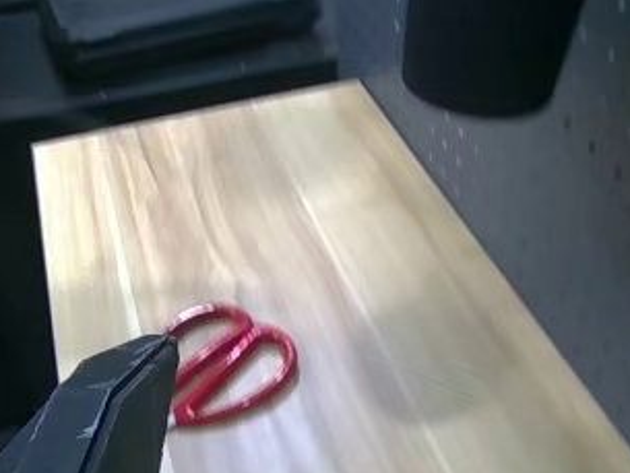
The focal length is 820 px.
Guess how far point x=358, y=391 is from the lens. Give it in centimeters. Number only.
46.5
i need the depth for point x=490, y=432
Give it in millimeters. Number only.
436
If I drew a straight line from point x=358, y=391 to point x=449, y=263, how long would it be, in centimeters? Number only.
12.9
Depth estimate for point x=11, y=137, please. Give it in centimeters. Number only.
94.8
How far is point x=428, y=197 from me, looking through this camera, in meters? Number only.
0.613
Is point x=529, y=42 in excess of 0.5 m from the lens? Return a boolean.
false
